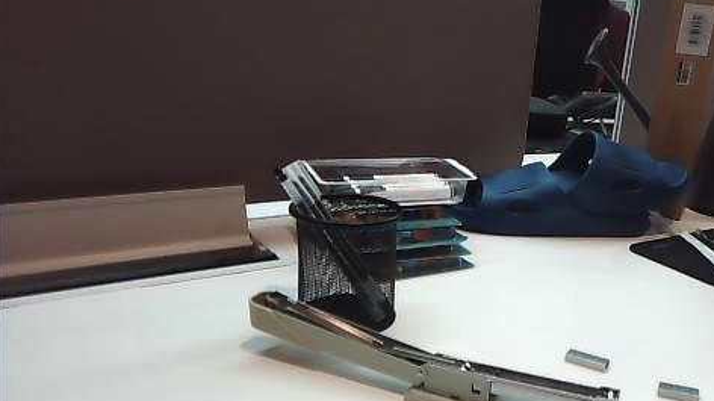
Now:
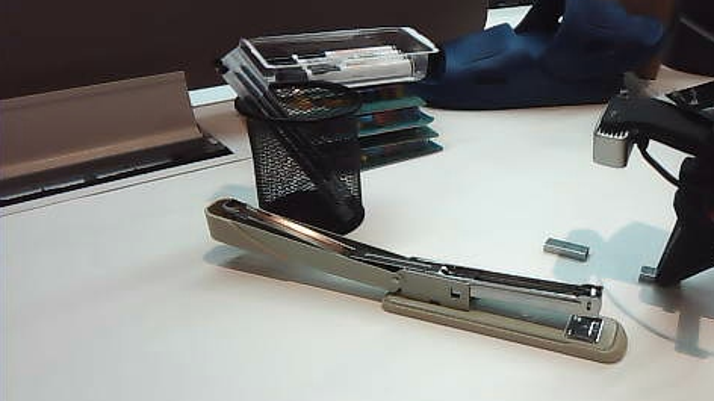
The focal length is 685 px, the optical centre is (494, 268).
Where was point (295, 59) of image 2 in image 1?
[346, 180]
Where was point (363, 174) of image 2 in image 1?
[398, 283]
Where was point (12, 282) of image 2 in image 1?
[62, 354]
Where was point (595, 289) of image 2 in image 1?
[612, 392]
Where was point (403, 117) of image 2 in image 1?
[439, 234]
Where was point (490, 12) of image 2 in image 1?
[527, 156]
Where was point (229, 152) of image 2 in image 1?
[276, 257]
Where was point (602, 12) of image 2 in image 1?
[629, 156]
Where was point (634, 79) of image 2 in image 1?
[659, 218]
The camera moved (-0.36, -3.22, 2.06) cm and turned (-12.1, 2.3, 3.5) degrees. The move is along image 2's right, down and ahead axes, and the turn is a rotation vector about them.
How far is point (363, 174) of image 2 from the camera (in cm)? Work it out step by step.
In image 1: (398, 283)
Lens distortion: small
With the camera's turn undone = (398, 283) rotated by (12.1, -2.3, -3.5) degrees = (364, 143)
Disparity in y = 143 - 174 = -31 px
Pixels from centre = 143 - 268 = -125 px
Depth = (focal length × move down - pixels from centre × move ahead) / disparity = (685 × (-3.22) - (-125) × 2.06) / (-31) = (-2205.7 - (-257.5)) / (-31) = -1948.2 / (-31) = 62.8 cm
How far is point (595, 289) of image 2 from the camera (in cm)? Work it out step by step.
In image 1: (612, 392)
Lens distortion: small
With the camera's turn undone = (612, 392) rotated by (12.1, -2.3, -3.5) degrees = (585, 239)
Disparity in y = 239 - 289 = -50 px
Pixels from centre = 239 - 268 = -29 px
Depth = (focal length × move down - pixels from centre × move ahead) / disparity = (685 × (-3.22) - (-29) × 2.06) / (-50) = (-2205.7 - (-59.74)) / (-50) = -2145.96 / (-50) = 42.9 cm
